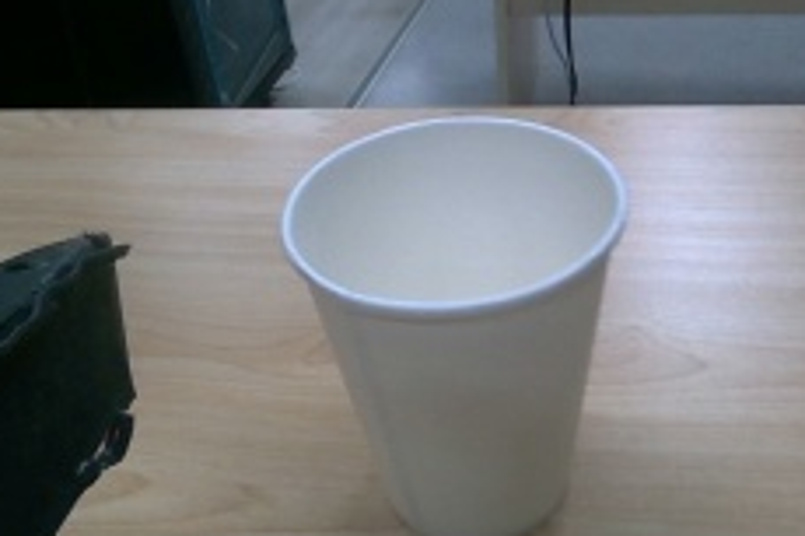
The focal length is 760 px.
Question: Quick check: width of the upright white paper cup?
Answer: Best guess: 61 mm.

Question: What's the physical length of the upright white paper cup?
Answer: close to 101 mm

